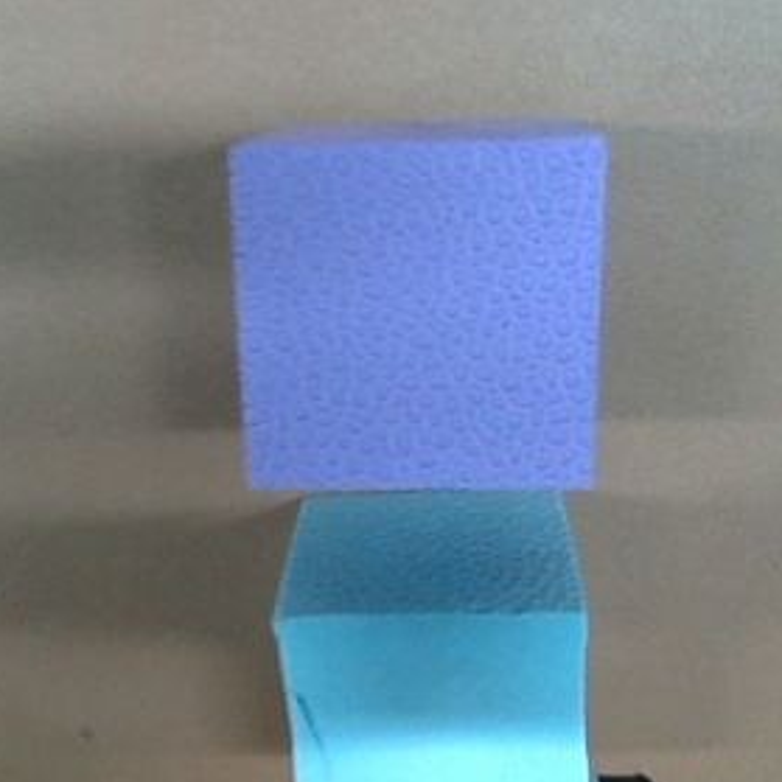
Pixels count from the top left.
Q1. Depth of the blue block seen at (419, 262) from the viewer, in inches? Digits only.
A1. 6.9

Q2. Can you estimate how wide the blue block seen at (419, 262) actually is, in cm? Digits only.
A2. 5.8

